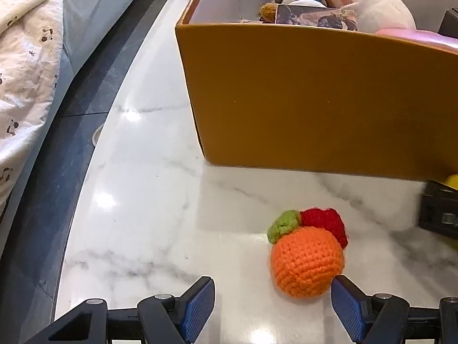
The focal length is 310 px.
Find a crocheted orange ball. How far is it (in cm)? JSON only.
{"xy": [307, 258], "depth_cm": 15.8}
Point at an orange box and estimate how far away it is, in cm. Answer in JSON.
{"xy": [278, 96], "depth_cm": 15.7}
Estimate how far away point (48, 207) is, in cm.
60.3
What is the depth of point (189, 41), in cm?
12.7
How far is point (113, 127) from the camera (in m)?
0.233
